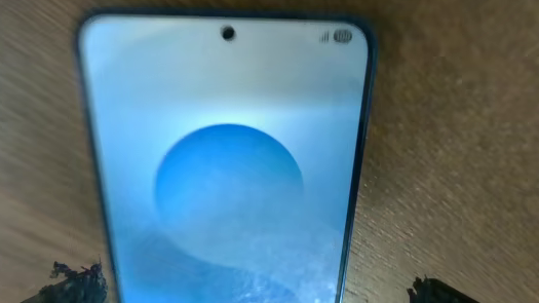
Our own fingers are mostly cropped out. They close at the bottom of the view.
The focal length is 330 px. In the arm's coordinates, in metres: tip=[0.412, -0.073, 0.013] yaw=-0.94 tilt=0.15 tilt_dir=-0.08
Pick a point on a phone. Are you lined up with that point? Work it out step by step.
Phone: pixel (229, 176)
Spot straight below the gripper: (256, 252)
Error right in the image ≈ -0.008 m
Error up in the image ≈ 0.028 m
Image right, in the arm's axes = (cos(yaw), sin(yaw)) = (cos(-0.94), sin(-0.94)) = (0.590, -0.808)
Image up, in the arm's axes = (-sin(yaw), cos(yaw)) = (0.808, 0.590)
Move = error right × image right + error up × image up = -0.008 × (0.590, -0.808) + 0.028 × (0.808, 0.590) = (0.018, 0.023) m
Target = tip + move = (0.412, -0.073) + (0.018, 0.023) = (0.430, -0.050) m
Distance to move = √(0.018² + 0.023²) = 0.029 m
Lined up (within 0.02 m)? 0.029 ≥ 0.02, so no
